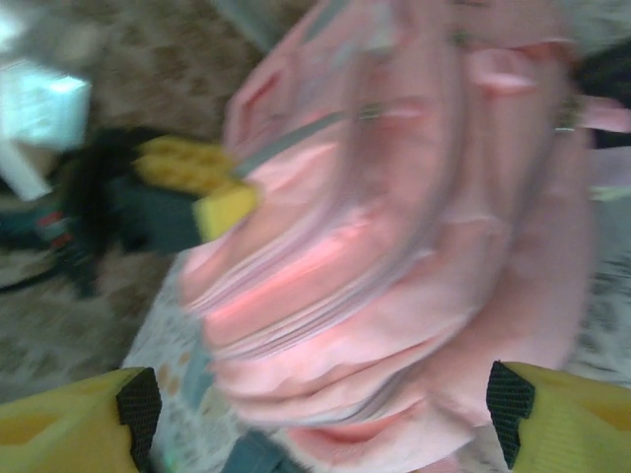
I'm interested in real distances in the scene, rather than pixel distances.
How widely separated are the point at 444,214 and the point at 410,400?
0.100 m

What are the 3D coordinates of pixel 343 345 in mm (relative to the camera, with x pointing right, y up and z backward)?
(13, -58, -203)

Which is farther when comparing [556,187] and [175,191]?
[556,187]

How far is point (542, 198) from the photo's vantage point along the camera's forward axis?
21.7cm

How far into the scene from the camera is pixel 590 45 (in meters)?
0.328

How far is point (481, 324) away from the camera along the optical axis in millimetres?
207

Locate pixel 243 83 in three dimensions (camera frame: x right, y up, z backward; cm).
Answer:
(-15.6, 31.7, -79.4)

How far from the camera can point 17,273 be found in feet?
1.948

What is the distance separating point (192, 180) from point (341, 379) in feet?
0.438

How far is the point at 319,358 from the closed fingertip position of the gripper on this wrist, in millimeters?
124

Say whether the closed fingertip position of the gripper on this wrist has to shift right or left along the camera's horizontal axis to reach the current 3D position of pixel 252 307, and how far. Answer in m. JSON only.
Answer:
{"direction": "left", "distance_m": 0.041}

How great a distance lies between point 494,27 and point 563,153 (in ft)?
0.339

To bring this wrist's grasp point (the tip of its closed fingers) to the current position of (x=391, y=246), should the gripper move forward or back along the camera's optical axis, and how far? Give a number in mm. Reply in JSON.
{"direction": "forward", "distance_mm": 93}

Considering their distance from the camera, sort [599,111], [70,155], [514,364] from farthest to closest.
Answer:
[599,111], [70,155], [514,364]

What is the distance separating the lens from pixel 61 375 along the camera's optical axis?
65.7 centimetres

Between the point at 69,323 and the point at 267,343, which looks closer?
the point at 267,343

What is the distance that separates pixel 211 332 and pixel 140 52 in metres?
0.606

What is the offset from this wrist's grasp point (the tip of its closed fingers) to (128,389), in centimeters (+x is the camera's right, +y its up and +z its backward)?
(-4.1, 0.3, 1.2)

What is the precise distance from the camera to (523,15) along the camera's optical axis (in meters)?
0.267

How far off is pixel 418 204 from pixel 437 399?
10.4cm

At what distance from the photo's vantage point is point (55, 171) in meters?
0.187

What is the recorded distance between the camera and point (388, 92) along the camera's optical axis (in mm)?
212

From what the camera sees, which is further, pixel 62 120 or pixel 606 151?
pixel 606 151

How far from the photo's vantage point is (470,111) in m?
0.214

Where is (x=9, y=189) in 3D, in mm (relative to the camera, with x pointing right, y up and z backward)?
(-150, 23, -185)

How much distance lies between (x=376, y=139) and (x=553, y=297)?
13.2cm

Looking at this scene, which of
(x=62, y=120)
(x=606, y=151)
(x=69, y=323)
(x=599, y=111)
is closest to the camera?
(x=62, y=120)
